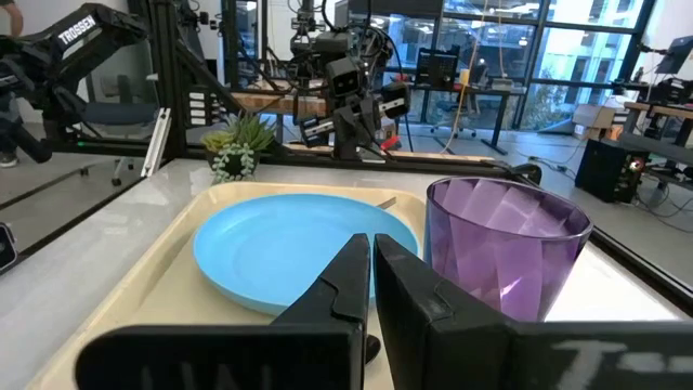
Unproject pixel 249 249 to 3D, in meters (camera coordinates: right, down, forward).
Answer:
(-0.115, 0.064, 0.419)

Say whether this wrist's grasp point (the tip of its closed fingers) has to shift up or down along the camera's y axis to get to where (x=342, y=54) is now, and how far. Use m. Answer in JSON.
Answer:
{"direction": "up", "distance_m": 0.246}

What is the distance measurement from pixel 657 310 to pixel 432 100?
448.4 cm

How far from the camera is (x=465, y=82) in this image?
4284 mm

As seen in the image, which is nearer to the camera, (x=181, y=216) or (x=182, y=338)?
(x=182, y=338)

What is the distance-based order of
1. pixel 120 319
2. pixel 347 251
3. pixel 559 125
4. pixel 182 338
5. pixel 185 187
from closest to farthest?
1. pixel 182 338
2. pixel 347 251
3. pixel 120 319
4. pixel 185 187
5. pixel 559 125

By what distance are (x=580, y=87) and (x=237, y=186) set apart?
540.5 centimetres

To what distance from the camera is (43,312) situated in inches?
12.54

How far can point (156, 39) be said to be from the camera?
0.681m

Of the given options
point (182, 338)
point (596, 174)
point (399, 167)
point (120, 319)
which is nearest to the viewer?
point (182, 338)

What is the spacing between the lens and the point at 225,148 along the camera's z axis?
64.2cm

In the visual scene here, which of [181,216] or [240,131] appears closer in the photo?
[181,216]

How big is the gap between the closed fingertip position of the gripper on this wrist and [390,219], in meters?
0.362

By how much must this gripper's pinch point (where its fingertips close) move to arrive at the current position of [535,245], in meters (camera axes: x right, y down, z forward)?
(0.089, 0.008, 0.074)

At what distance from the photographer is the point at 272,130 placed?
0.700 metres

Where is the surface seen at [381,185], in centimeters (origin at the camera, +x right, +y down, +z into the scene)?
(7.0, -1.9, 69.8)

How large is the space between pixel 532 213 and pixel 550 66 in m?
5.260

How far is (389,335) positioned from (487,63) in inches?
198.41

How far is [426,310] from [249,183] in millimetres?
564

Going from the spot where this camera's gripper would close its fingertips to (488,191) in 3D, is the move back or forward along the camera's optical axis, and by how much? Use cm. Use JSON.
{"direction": "forward", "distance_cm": 13.6}

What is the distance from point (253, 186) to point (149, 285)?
0.267 metres

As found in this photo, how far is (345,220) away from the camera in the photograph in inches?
19.90

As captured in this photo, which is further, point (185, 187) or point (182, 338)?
point (185, 187)

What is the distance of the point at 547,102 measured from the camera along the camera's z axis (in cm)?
471.0

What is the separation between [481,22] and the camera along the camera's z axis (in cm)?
423.8

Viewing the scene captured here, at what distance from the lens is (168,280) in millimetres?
367

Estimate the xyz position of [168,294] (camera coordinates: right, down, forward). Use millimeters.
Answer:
(-176, 97, 345)
